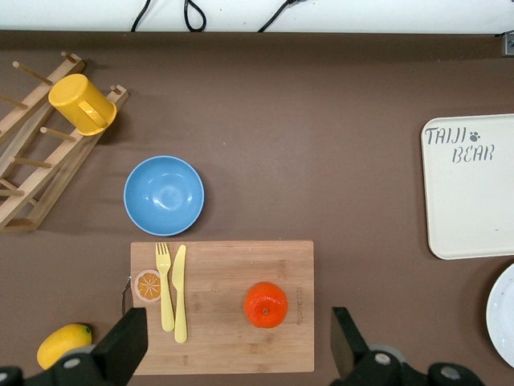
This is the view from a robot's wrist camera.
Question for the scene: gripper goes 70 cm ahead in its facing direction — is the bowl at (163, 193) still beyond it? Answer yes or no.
no
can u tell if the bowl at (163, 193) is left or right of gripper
left
